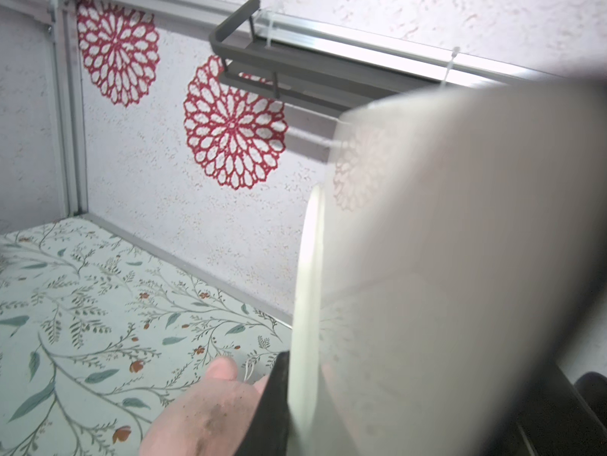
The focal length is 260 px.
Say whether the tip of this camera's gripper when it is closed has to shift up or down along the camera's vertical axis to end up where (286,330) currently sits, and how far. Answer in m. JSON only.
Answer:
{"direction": "down", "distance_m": 0.116}

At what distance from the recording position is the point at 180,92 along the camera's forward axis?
0.461m

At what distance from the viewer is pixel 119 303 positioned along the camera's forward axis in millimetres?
409

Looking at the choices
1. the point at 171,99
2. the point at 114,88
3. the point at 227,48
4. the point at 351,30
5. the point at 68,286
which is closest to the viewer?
the point at 227,48

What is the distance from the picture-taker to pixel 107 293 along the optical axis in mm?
421

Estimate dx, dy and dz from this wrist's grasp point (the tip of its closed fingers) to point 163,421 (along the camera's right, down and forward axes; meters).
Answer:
(-0.125, 0.112, 0.137)

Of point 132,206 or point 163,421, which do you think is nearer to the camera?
point 163,421

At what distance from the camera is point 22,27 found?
462 mm

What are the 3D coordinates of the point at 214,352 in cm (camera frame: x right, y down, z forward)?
(-12.8, 16.7, 37.7)

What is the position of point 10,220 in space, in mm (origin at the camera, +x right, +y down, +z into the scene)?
(-606, -15, 543)

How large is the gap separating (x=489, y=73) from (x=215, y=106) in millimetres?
402

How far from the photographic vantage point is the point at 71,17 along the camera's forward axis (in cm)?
48.9

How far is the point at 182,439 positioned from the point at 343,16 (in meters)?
0.467

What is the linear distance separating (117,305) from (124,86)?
15.33 inches

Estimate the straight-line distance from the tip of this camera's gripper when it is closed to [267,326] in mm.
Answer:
367

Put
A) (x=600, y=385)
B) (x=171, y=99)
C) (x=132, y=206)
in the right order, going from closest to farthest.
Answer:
(x=600, y=385) < (x=171, y=99) < (x=132, y=206)

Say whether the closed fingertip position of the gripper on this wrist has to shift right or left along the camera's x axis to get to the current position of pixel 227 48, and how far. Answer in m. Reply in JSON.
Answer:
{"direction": "left", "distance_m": 0.084}

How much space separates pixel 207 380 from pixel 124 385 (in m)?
0.127

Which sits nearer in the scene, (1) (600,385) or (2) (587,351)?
(1) (600,385)

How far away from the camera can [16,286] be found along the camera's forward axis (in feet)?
1.277

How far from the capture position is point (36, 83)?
50.5 centimetres

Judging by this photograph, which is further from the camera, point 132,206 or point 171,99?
point 132,206

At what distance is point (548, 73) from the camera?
10.78 inches

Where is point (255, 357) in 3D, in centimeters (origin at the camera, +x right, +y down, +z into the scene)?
(-7.1, 18.0, 38.6)

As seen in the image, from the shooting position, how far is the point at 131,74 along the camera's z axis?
1.598 ft

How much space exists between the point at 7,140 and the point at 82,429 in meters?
0.539

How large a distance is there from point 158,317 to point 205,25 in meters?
0.428
